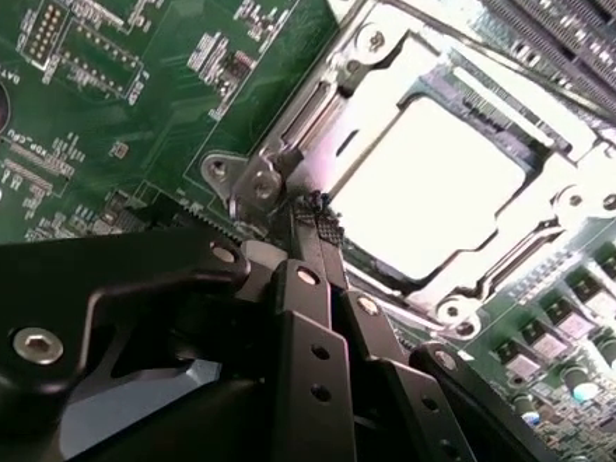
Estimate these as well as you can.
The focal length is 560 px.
How far off is the spot at pixel <4, 430> from whoever took this picture? (in cm) Roughly is fine.

6 centimeters

How far is it from the spot at pixel <4, 430> over to the spot at pixel <111, 130>? (in cm) Roughly is fine.

10 centimeters

Looking at this photo, what's the depth of the spot at pixel <563, 93>? (in cm) Roughly is fine.

15 centimeters

If you measured straight from the spot at pixel <137, 321> to the spot at pixel <200, 80> with a ruler, what would you get? (in cm) Roughly is fine.

7 centimeters

Pick the nearer of the spot at pixel <111, 130> and the spot at pixel <137, 321>.

the spot at pixel <137, 321>

